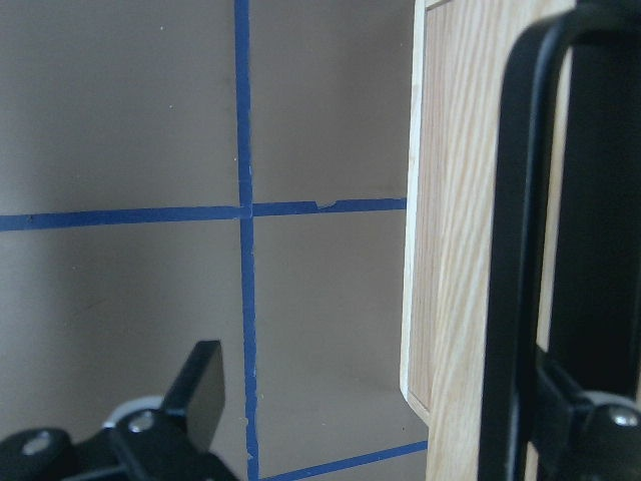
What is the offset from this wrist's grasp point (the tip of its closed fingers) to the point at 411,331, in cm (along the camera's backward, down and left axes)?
(-23.5, 3.9, -5.8)

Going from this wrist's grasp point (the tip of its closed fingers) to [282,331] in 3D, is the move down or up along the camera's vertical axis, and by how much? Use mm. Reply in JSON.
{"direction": "down", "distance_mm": 36}

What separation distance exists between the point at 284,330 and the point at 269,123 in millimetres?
161

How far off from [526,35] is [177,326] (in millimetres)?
304

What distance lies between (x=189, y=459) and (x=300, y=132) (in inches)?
11.32

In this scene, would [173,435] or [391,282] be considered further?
[391,282]

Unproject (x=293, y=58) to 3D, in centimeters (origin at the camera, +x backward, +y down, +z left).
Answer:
(-33.1, -12.7, 2.5)

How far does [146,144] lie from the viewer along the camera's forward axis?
1.030 feet

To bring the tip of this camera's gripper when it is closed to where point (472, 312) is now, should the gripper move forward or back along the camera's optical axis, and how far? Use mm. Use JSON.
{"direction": "forward", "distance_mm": 83}

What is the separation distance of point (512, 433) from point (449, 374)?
137mm

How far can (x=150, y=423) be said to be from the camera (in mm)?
100

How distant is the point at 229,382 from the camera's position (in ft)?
1.22

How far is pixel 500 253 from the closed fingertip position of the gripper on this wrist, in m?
0.06

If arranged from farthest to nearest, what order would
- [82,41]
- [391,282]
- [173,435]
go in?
[391,282], [82,41], [173,435]

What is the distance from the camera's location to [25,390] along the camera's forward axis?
12.81 inches

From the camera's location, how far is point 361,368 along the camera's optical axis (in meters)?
0.41

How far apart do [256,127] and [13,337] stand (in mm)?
218

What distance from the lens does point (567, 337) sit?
141mm

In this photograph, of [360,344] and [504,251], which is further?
[360,344]

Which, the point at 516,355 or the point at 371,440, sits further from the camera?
the point at 371,440

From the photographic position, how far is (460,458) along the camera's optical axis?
0.25 m

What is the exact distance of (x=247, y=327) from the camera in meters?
0.37

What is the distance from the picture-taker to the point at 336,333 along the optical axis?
393 mm

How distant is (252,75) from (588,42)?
24.3cm

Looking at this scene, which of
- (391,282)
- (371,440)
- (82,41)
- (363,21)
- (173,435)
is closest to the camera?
(173,435)

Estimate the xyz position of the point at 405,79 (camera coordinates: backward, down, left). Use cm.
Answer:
(-36.1, -12.3, -5.9)

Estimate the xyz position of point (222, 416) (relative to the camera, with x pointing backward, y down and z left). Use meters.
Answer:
(-0.377, 0.143, 0.085)
